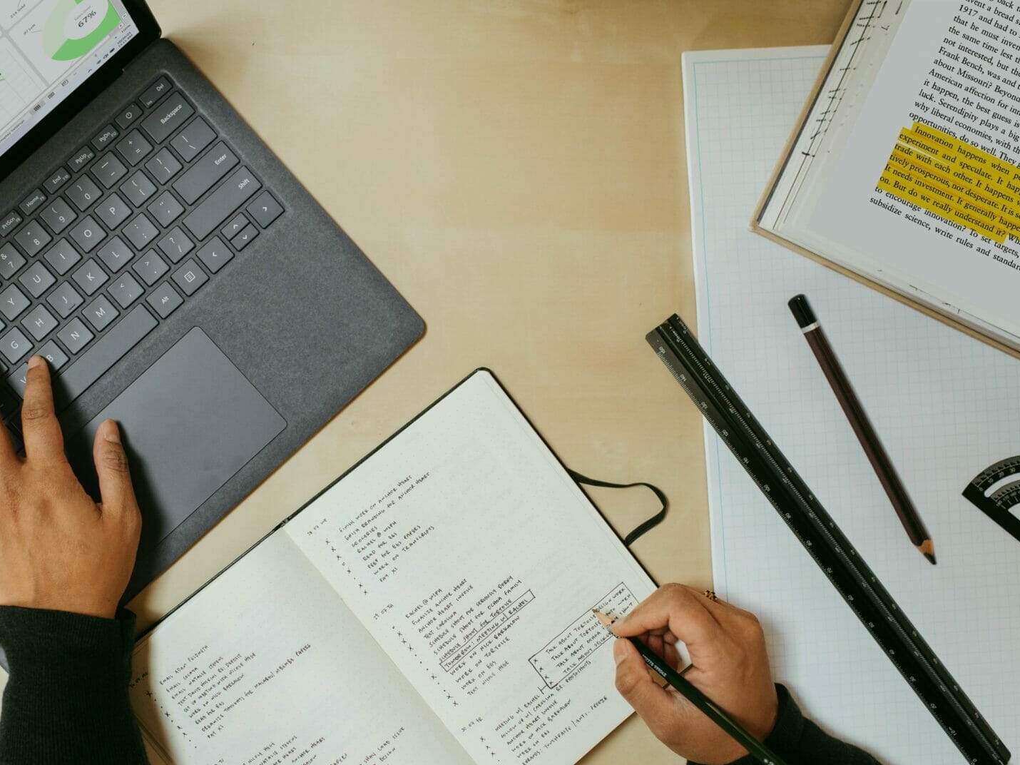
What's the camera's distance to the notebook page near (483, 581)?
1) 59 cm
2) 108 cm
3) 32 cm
1
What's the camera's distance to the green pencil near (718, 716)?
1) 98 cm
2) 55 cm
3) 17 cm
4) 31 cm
2
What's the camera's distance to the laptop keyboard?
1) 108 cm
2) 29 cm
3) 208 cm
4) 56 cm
4
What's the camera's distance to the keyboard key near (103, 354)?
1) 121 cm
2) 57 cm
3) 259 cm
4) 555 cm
2
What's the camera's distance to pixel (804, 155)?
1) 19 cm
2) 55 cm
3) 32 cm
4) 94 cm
2
